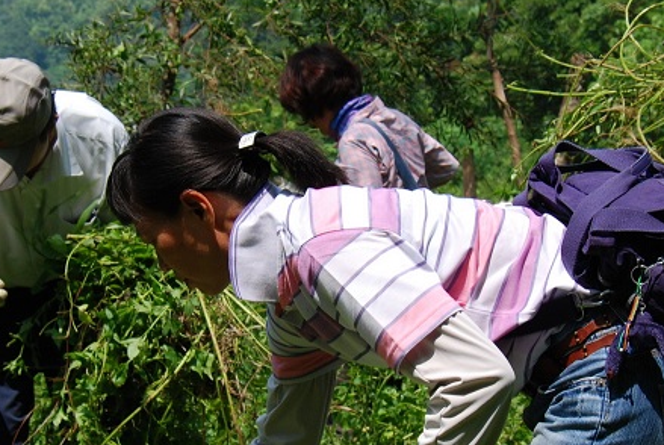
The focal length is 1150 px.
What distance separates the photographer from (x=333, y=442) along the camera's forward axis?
3333 mm

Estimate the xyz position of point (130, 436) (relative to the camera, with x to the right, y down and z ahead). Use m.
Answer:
(-0.54, 0.58, 3.06)

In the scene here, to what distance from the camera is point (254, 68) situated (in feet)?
18.4

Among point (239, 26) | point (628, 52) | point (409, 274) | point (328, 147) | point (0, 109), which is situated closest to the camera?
point (409, 274)

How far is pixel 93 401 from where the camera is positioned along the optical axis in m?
2.96

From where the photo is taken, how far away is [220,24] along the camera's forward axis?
5.58 m

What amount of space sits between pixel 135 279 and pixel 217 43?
2837 mm

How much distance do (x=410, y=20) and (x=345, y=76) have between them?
235 centimetres

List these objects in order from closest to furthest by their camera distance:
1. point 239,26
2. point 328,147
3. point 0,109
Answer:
point 0,109 < point 239,26 < point 328,147

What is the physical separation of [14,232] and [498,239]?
1737 millimetres

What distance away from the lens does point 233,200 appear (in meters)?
1.79

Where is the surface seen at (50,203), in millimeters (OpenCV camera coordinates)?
(-776, -52, 3152)

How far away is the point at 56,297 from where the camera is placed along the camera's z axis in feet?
10.2

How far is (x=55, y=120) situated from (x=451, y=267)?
1684 millimetres

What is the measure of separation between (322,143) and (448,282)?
5.96m

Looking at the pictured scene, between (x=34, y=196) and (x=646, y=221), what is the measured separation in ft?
6.18

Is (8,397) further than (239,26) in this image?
No

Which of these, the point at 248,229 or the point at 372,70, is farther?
the point at 372,70

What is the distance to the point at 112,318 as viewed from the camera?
9.63 ft

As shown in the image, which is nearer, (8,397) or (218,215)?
(218,215)

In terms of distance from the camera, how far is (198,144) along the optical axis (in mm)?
1810

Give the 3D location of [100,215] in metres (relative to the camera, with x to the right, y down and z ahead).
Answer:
(-0.64, -0.02, 3.18)

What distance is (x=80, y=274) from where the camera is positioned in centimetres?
305
